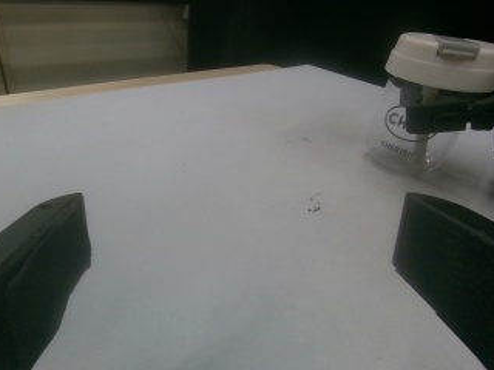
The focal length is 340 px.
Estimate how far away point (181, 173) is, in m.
0.28
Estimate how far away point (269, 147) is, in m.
0.34
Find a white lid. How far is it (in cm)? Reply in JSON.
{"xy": [457, 65], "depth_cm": 25.1}
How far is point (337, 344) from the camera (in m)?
0.16
